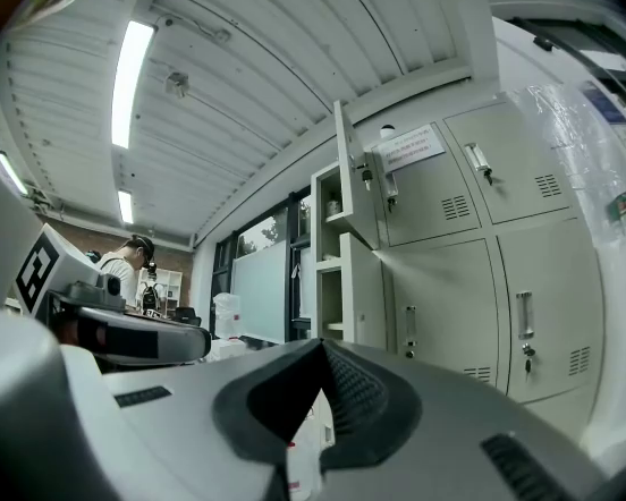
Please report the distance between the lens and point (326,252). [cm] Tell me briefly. 73.8 cm.
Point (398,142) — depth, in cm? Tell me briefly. Approximately 53.6 cm.
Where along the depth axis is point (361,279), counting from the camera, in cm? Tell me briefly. Estimated at 31.5 cm.
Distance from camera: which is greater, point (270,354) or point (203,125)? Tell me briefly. I'd go with point (203,125).
